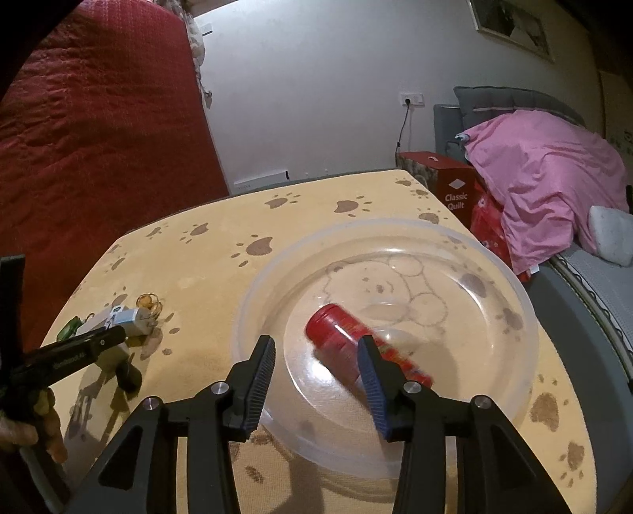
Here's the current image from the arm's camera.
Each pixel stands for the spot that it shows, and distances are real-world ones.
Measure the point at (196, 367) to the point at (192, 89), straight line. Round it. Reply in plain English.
Taking depth into account, the point at (196, 367) and the point at (192, 89) are 166 centimeters apart.
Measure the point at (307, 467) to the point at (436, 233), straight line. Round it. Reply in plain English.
Taking depth into account, the point at (307, 467) and the point at (436, 233) are 24 centimeters apart.
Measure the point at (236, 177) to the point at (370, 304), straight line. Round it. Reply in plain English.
Taking depth into account, the point at (236, 177) and the point at (370, 304) are 169 centimeters apart.
